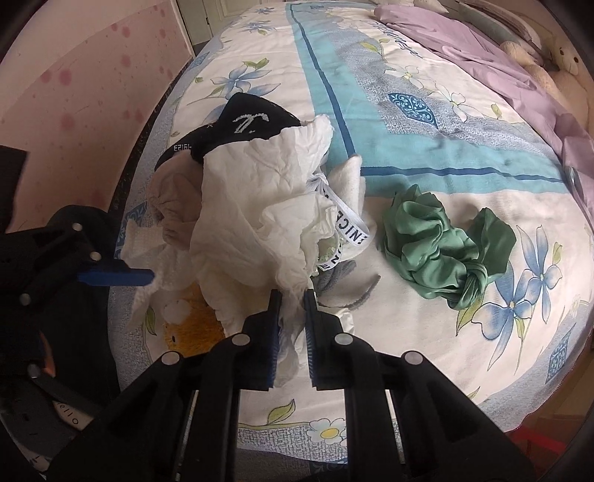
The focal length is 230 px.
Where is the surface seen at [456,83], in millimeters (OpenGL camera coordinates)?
(366, 350, -317)

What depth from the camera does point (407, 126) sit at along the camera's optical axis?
247 millimetres

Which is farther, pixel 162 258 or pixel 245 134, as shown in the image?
pixel 162 258

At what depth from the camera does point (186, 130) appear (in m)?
0.28

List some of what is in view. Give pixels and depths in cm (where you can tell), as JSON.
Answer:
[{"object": "lilac sheet", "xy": [464, 45]}, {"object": "pink wall", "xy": [74, 93]}, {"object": "floral bedspread", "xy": [408, 148], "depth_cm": 22.9}, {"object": "big crumpled white paper", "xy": [245, 208], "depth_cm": 11.6}, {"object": "green cloth", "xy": [438, 245]}]

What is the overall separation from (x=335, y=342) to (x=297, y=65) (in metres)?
0.44

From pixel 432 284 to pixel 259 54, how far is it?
1.694 ft

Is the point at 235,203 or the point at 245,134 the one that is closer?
the point at 235,203

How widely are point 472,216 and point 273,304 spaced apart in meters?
0.23

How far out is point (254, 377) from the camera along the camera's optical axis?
66 millimetres

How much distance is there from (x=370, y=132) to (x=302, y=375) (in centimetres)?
25.7

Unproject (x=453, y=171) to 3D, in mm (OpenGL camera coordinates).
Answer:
(192, 82, -214)

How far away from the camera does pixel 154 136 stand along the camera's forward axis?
31.7 cm

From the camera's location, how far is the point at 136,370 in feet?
0.56

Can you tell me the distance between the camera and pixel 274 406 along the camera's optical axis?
0.14 metres

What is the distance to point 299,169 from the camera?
0.400 ft

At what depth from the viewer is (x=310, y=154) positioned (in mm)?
126

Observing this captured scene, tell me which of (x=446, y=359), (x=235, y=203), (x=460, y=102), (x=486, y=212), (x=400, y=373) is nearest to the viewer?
(x=400, y=373)
